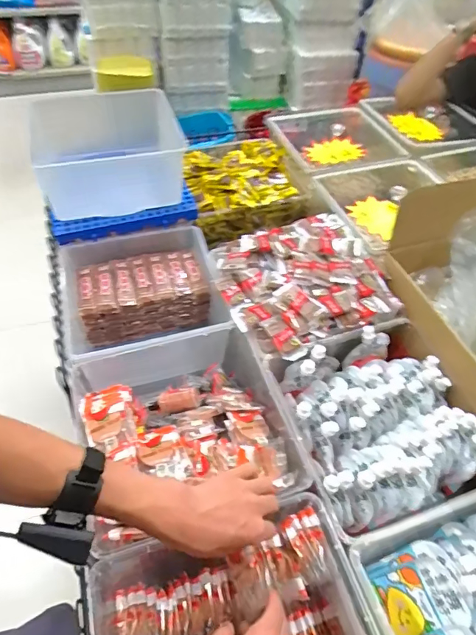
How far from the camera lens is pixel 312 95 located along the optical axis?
209.4 centimetres

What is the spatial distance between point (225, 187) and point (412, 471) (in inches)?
28.23

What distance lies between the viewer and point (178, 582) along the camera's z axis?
0.553m

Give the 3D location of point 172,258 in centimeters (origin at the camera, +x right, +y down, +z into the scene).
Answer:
(-14.3, -12.8, 93.2)

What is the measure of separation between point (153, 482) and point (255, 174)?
0.806 meters

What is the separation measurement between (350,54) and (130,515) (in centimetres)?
219.5

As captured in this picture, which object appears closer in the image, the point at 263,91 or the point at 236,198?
the point at 236,198

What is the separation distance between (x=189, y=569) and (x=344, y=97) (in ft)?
7.506

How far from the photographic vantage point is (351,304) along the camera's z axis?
29.22 inches

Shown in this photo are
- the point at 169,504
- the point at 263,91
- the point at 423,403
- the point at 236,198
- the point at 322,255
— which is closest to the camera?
the point at 169,504

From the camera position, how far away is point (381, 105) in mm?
1265

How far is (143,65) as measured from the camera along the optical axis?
5.574 feet

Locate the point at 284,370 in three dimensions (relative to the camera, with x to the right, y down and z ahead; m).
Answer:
(0.078, 0.089, 0.716)

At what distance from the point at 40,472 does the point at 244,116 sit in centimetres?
210.4

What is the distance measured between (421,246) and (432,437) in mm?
368

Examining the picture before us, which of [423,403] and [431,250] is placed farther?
[431,250]

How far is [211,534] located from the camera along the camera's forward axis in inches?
18.01

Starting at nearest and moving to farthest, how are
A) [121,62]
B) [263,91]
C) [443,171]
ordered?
[443,171] < [121,62] < [263,91]

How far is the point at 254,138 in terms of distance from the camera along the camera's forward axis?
1.185 m

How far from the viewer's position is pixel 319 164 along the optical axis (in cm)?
106.0

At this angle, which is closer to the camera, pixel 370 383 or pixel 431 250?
pixel 370 383

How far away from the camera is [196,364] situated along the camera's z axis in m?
0.828

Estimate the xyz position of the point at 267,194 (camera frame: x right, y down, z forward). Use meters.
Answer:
(0.069, -0.290, 1.017)
